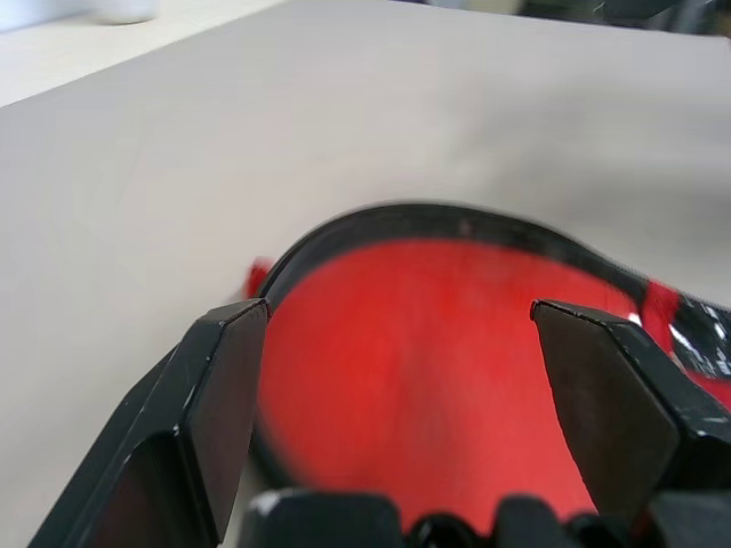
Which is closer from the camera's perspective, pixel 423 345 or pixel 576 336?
pixel 576 336

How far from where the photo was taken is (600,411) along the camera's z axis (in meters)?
0.074

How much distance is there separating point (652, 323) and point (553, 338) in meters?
0.133

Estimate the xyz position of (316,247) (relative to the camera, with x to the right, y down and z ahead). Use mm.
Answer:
(-23, -14, 217)

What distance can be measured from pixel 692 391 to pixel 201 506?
7.1 cm

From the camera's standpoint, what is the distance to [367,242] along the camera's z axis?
224 mm

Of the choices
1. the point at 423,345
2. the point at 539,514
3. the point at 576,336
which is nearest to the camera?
the point at 539,514

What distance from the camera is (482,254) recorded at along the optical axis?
8.74 inches

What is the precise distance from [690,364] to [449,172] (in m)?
0.185

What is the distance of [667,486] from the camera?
6.1cm

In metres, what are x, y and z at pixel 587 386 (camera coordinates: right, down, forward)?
(0.039, 0.019, 0.078)

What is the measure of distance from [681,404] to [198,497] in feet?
0.222

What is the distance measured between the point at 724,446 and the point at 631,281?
17.4 centimetres

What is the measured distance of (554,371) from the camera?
0.092 metres

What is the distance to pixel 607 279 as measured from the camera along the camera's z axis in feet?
0.695

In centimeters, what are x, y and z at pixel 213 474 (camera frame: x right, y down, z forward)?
(-2.2, 2.9, 6.4)

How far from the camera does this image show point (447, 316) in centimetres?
19.5

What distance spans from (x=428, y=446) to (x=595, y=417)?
8.1 cm

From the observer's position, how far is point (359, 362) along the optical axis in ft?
0.577

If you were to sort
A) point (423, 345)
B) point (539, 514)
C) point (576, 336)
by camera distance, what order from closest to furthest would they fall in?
1. point (539, 514)
2. point (576, 336)
3. point (423, 345)

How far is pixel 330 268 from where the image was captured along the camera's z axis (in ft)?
0.692

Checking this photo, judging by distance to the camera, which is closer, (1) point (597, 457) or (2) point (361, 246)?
(1) point (597, 457)
